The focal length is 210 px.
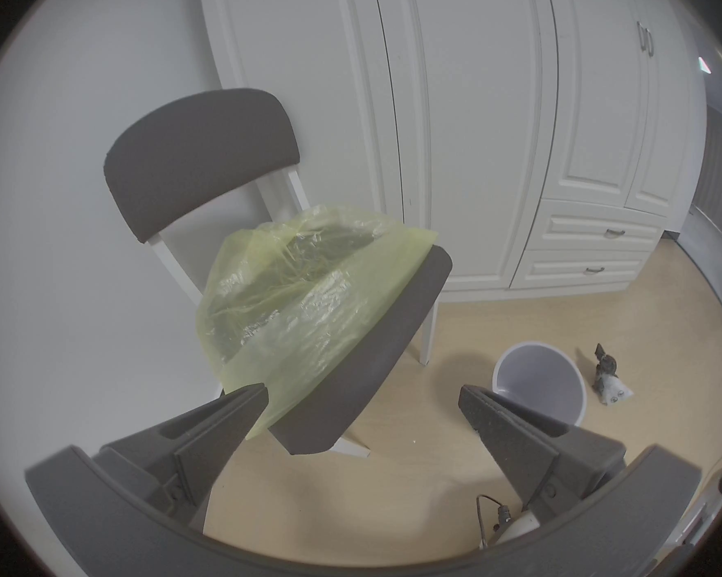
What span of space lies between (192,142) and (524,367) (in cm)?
86.3

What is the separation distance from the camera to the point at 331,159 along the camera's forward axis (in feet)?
1.536

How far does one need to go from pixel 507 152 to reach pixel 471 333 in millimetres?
586

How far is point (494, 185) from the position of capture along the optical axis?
0.457m

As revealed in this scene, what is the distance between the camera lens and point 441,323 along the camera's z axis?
761mm

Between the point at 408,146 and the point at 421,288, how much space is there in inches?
13.85

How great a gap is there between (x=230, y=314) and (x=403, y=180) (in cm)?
47.6

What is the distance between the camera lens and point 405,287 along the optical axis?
0.993ft

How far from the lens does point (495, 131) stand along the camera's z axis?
1.187 ft

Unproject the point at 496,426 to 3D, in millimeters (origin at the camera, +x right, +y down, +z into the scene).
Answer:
(51, 52, 62)

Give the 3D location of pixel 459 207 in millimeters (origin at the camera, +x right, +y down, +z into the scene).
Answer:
(268, -220, 519)

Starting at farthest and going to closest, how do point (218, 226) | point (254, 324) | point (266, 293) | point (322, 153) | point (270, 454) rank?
point (218, 226) → point (270, 454) → point (322, 153) → point (266, 293) → point (254, 324)

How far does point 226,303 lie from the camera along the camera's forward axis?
0.256 metres

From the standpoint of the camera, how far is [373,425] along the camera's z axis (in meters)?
0.552

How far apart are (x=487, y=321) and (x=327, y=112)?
83.1 cm

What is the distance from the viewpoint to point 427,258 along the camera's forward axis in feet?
1.138

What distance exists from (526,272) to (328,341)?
0.764m

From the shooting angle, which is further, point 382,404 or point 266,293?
point 382,404

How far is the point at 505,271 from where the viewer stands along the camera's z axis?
652 millimetres

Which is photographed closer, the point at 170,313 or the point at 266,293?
the point at 266,293

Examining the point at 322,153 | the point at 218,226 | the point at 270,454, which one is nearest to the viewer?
the point at 322,153

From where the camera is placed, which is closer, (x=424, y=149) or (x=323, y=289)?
(x=323, y=289)

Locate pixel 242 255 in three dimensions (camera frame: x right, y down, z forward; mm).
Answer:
(-171, -48, 281)
